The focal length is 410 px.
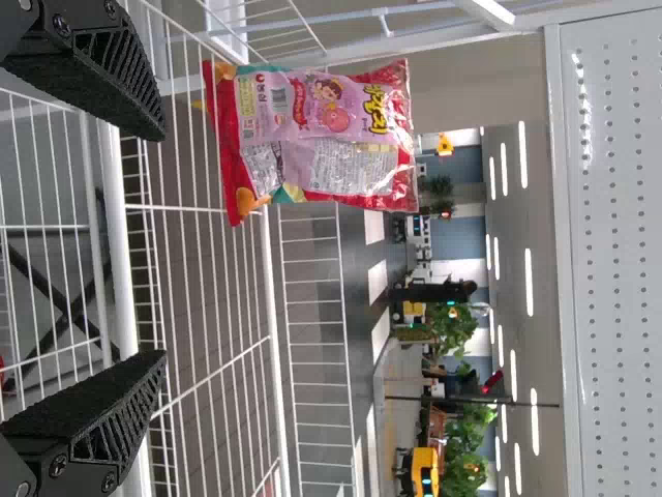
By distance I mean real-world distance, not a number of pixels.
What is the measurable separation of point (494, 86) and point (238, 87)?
1.30m

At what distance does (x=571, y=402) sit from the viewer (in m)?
0.45

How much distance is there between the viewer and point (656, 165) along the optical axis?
0.41 metres

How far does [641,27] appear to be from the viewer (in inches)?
16.14

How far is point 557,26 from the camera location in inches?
16.84

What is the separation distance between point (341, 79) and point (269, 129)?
0.10 meters

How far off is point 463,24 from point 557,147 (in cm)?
17.0

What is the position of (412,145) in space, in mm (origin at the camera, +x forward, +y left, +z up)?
(475, -96, 116)

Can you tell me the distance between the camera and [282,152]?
16.53 inches

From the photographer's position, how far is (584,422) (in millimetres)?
443

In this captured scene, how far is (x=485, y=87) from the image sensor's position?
1452mm

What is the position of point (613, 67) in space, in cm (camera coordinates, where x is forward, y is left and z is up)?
(41.7, -29.4, 18.3)

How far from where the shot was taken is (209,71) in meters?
0.43

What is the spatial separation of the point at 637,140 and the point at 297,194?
36.0cm

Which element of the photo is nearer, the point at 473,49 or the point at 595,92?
the point at 595,92

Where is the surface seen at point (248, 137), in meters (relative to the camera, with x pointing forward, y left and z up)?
(0.410, 0.082, 0.108)

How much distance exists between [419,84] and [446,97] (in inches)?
6.36

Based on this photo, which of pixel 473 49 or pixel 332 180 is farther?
pixel 473 49

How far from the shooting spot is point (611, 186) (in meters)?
0.42

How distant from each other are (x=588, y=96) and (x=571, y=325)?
9.66 inches

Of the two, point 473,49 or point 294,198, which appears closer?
point 294,198
